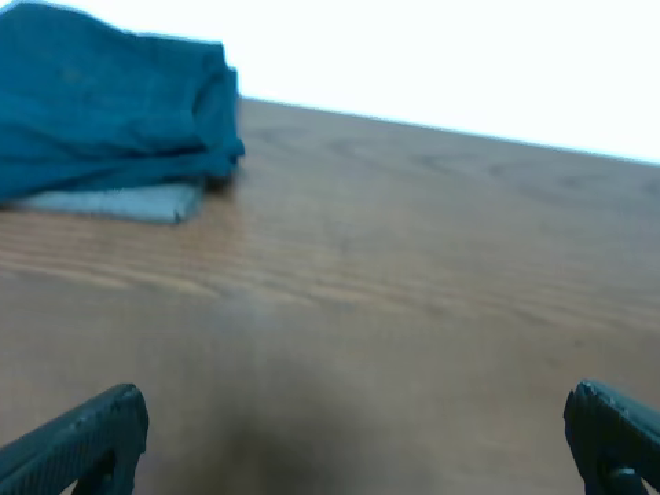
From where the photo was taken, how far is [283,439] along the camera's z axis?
260 millimetres

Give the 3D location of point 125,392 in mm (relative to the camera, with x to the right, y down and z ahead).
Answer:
(-40, 29, 91)

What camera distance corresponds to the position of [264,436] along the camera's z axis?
0.26 m

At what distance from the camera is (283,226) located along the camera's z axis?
1.335 feet

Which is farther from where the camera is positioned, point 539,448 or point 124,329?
point 124,329

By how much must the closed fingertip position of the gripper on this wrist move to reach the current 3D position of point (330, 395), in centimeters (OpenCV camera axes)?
(-0.4, 6.1, 19.0)

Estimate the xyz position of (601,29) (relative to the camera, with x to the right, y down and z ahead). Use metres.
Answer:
(0.338, -0.271, 0.531)

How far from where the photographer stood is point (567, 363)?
0.33 m

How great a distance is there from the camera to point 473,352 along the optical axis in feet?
1.08

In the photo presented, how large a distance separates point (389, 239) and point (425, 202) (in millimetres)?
83

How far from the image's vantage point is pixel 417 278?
382mm

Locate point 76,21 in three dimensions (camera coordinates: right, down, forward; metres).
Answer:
(-0.266, -0.238, 0.483)

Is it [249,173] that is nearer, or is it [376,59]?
[249,173]

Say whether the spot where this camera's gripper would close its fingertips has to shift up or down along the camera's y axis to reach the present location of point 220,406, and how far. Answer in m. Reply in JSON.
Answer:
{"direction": "down", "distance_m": 0.061}

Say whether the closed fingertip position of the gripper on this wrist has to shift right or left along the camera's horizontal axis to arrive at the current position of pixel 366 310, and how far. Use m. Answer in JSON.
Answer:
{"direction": "right", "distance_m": 0.024}

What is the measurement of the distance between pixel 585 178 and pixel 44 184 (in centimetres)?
61.0

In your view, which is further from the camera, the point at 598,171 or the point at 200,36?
the point at 598,171

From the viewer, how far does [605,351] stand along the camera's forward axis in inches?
13.79

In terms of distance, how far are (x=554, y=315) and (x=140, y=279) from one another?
13.22 inches

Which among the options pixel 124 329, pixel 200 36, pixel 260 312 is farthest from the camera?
pixel 200 36

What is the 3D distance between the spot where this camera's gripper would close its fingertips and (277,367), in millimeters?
209

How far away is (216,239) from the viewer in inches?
14.94

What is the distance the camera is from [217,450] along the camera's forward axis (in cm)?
25.1

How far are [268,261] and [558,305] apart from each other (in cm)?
25.6

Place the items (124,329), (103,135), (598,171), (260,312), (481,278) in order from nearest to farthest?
(124,329) → (260,312) → (103,135) → (481,278) → (598,171)

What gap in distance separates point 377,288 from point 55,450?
1.006 feet

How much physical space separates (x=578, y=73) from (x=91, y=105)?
574 mm
